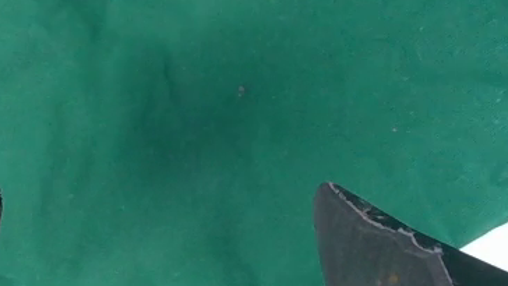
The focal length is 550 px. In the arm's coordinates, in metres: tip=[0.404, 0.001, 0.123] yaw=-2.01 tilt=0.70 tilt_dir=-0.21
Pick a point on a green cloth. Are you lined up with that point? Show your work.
Green cloth: pixel (163, 11)
Going straight down, the gripper lands at: (205, 130)
Error right in the image: about -0.018 m
Error up in the image: about 0.050 m
Image right, in the arm's axes = (cos(yaw), sin(yaw)) = (cos(-2.01), sin(-2.01)) = (-0.425, -0.905)
Image up, in the arm's axes = (-sin(yaw), cos(yaw)) = (0.905, -0.425)
Move = error right * image right + error up * image up = -0.018 * (-0.425, -0.905) + 0.050 * (0.905, -0.425) = (0.053, -0.005) m
New position = tip + move = (0.404, 0.001) + (0.053, -0.005) = (0.457, -0.004) m
Length of the move = sqrt(0.053^2 + (-0.005)^2) = 0.053 m
Lined up (within 0.02 m)? 0.053 >= 0.02, so no
